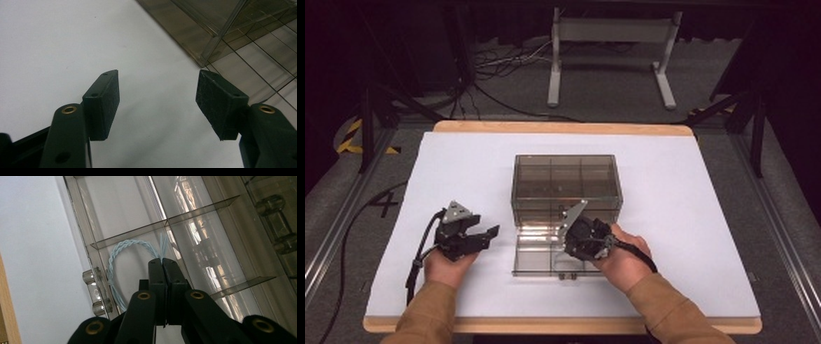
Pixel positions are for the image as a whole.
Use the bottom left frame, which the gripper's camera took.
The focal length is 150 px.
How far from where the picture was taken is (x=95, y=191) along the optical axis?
142mm

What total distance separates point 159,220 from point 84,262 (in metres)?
0.078

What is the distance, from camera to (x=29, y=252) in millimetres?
131

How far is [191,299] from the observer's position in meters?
0.066

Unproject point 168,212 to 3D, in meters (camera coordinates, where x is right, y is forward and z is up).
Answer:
(0.020, 0.144, 0.045)

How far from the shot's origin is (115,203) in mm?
141

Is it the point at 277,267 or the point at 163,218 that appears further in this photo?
the point at 163,218

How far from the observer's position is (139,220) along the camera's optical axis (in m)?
0.141

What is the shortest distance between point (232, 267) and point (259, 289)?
0.028 m

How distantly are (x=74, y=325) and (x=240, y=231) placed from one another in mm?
163

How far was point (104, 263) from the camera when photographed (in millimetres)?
134

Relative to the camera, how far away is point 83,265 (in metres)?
0.133

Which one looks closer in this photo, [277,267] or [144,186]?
[277,267]

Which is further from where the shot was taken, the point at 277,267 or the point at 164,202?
the point at 164,202

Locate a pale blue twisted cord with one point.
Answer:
(117, 248)

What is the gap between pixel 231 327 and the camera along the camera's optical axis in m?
0.052

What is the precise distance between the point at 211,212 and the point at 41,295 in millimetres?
170

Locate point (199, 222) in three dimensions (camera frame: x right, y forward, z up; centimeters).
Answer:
(4.9, 14.5, 3.7)
